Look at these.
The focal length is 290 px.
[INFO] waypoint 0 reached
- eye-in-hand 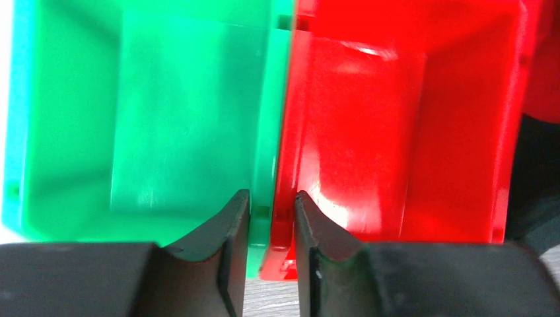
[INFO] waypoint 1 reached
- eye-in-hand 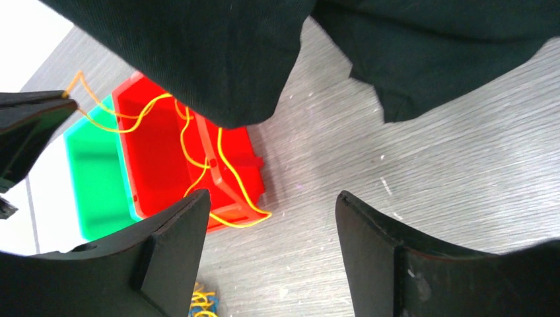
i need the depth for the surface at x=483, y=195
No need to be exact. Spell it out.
twenty-one centimetres
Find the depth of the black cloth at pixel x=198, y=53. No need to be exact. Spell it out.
ten centimetres
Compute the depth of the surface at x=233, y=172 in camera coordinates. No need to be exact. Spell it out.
twenty-five centimetres
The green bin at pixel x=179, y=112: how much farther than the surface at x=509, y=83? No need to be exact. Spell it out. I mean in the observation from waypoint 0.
four centimetres
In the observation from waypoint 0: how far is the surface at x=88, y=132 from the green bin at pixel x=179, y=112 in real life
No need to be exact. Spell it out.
six centimetres
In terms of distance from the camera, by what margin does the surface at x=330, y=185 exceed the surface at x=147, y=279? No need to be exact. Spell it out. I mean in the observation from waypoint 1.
nineteen centimetres
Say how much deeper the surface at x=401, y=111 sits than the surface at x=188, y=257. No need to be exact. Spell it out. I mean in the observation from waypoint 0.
fifteen centimetres
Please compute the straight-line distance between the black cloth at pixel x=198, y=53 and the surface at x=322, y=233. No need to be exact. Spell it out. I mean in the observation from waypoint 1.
twenty-one centimetres
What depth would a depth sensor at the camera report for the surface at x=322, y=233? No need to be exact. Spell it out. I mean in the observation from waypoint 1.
twenty-seven centimetres
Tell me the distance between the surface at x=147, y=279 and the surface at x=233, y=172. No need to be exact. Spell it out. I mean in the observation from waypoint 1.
eighteen centimetres
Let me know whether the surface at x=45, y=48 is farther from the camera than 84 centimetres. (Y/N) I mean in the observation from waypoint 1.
N
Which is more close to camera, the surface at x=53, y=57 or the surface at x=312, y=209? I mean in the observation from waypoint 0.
the surface at x=312, y=209
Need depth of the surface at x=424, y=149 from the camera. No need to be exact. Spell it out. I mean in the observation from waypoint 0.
twenty-one centimetres
